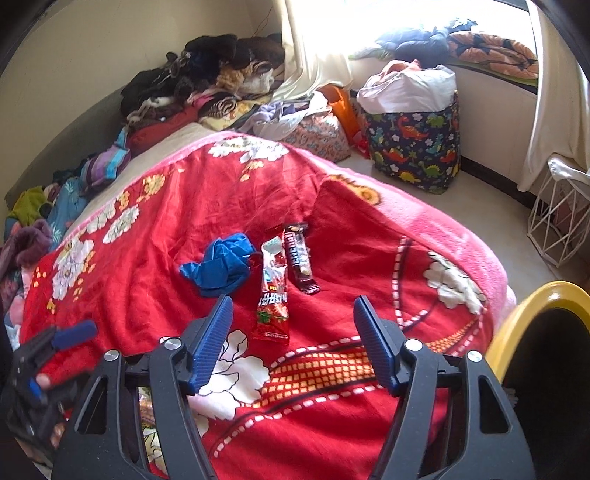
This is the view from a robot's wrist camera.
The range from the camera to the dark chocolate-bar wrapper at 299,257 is 0.211 meters.
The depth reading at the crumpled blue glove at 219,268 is 0.206 meters.
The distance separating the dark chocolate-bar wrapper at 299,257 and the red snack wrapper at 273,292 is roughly 0.047 meters.
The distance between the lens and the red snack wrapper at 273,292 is 0.179 meters.
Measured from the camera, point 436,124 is 0.718 meters away.
